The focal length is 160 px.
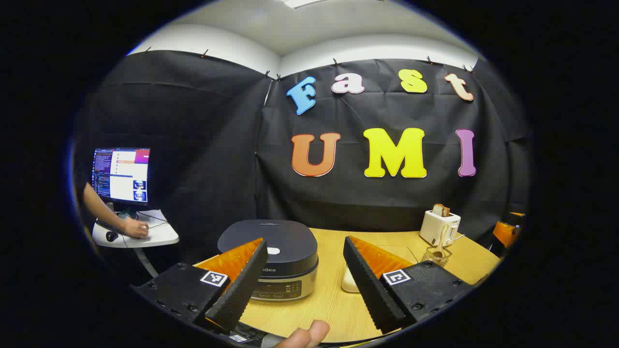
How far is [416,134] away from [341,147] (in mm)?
414

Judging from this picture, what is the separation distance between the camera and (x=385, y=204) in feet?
2.24

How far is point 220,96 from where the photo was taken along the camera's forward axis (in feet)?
2.52

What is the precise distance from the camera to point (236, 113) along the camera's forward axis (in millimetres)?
899

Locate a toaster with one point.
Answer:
(439, 226)

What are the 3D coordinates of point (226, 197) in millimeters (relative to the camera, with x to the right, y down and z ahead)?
(-524, 166, 872)

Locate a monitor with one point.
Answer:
(121, 175)

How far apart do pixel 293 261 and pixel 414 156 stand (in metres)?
0.71

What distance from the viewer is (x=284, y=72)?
1.06 meters

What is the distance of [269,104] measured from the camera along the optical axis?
40.74 inches

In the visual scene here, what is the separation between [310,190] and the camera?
83.7 cm

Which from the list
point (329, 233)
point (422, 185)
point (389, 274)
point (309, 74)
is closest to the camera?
point (389, 274)

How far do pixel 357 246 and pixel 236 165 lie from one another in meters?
0.97

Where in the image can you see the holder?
[436, 255]

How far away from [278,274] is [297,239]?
9.6 centimetres

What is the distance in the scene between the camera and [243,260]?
3.86 inches

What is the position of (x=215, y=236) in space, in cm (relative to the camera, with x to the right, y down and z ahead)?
(-60.7, 45.9, 79.9)

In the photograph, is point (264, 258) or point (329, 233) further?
point (329, 233)

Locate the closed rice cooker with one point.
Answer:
(271, 255)

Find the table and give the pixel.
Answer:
[333, 299]

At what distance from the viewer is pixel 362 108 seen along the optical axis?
2.426ft

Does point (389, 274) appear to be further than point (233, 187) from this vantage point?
No
